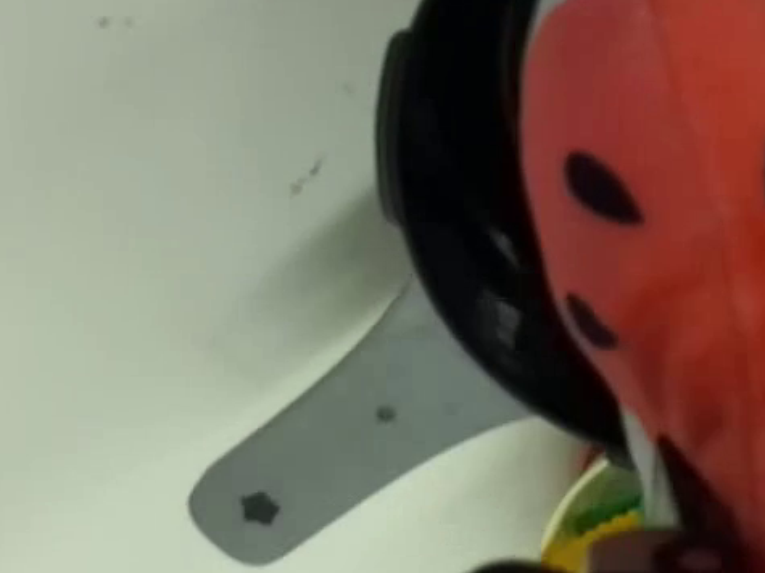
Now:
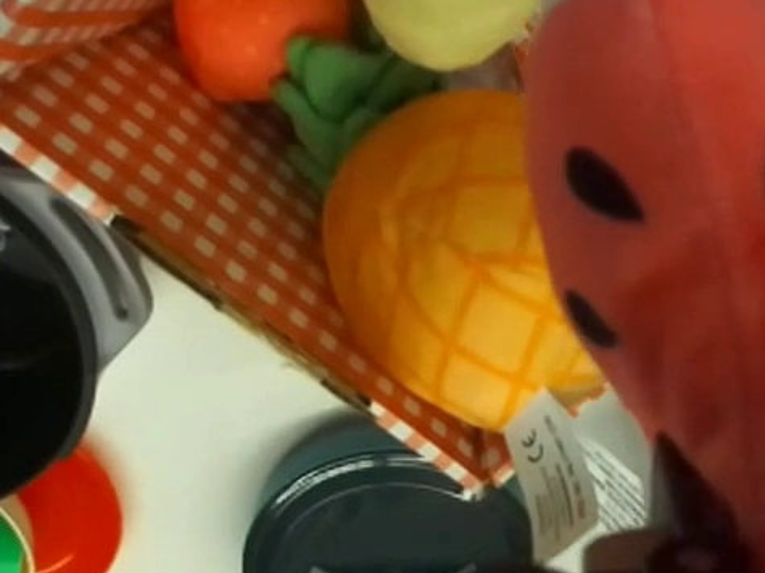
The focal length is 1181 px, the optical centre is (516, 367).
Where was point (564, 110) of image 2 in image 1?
moved
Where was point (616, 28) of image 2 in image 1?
moved
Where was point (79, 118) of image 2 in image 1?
out of view
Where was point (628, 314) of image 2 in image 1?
moved
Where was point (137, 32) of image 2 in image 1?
out of view
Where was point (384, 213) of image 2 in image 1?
out of view
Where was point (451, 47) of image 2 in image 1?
out of view
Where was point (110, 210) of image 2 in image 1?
out of view
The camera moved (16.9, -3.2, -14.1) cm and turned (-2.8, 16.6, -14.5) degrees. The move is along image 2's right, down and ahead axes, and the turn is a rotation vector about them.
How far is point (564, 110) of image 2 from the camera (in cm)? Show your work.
Match in image 1: it moved, so can't triangulate
Estimated depth ≈ 15.4 cm
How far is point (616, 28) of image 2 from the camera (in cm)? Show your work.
Match in image 1: it moved, so can't triangulate
Estimated depth ≈ 14.8 cm
